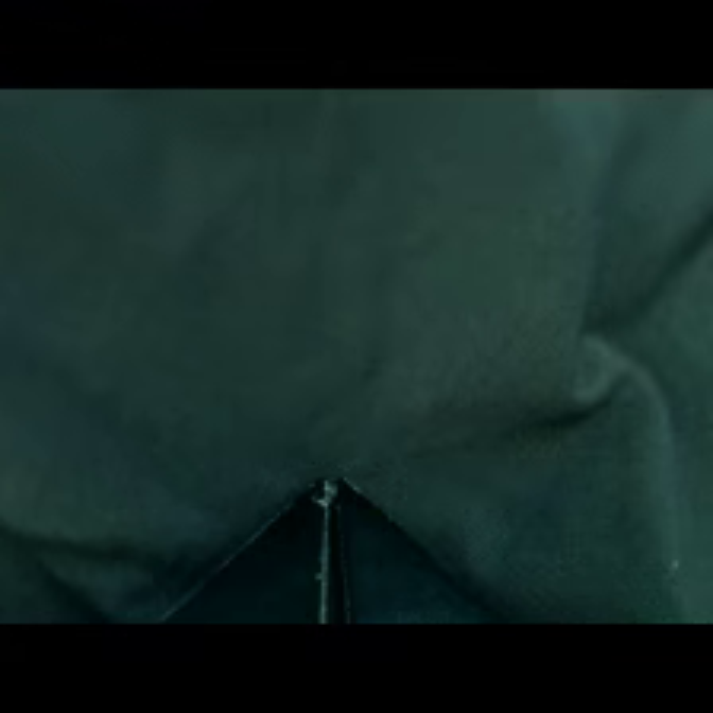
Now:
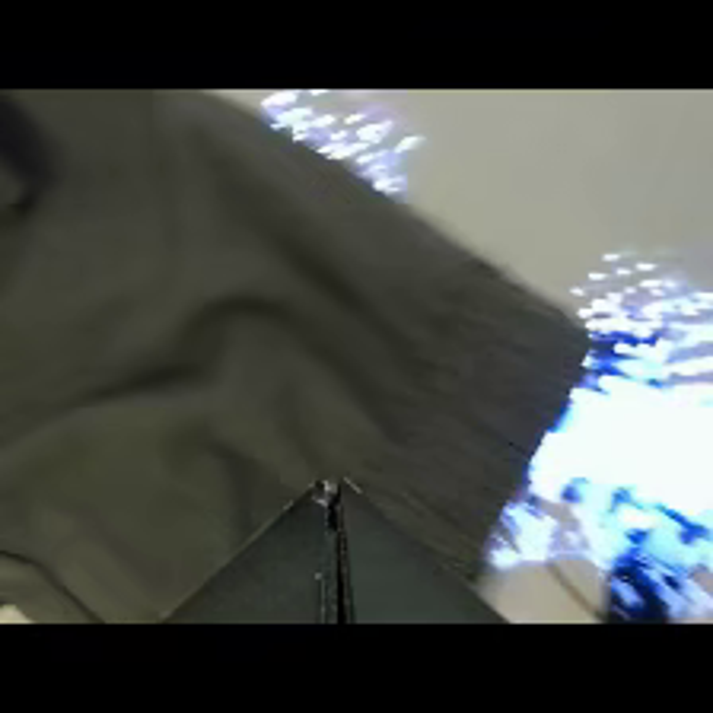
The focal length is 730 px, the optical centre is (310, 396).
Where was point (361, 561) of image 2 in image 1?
on the gripper
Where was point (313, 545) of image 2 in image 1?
on the gripper
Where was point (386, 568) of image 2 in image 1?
on the gripper
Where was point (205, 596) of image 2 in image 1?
on the gripper
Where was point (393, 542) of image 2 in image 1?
on the gripper
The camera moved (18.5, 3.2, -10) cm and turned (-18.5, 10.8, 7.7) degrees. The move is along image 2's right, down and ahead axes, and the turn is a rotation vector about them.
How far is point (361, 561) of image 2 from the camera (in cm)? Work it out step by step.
In image 1: it moves with the camera, so can't triangulate
Estimated depth: about 14.7 cm
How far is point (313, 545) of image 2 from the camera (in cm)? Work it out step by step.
In image 1: it moves with the camera, so can't triangulate
Estimated depth: about 15.4 cm
